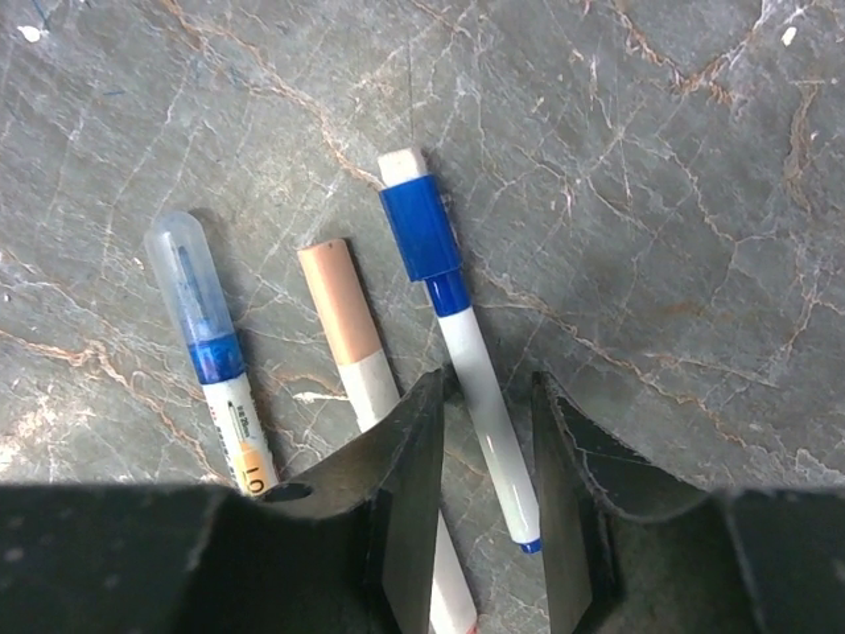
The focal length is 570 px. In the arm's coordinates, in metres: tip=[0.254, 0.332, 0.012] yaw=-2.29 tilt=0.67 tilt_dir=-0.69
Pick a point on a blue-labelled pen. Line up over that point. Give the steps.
Blue-labelled pen: at (409, 197)
Going straight down, the gripper lands at: (488, 383)
Gap right in the image ~ -0.018 m
Gap up in the image ~ 0.048 m
Image right, in the arm's axes = (cos(yaw), sin(yaw)) = (cos(-2.29), sin(-2.29)) = (-0.659, -0.752)
Image up, in the arm's axes = (-sin(yaw), cos(yaw)) = (0.752, -0.659)
Move = gap right * image right + gap up * image up = -0.018 * (-0.659, -0.752) + 0.048 * (0.752, -0.659) = (0.048, -0.018) m
Target = tip + move = (0.254, 0.332) + (0.048, -0.018) = (0.302, 0.314) m
Length of the move = sqrt(0.048**2 + (-0.018)**2) = 0.051 m
Already lined up (within 0.02 m)? 0.051 >= 0.02, so no
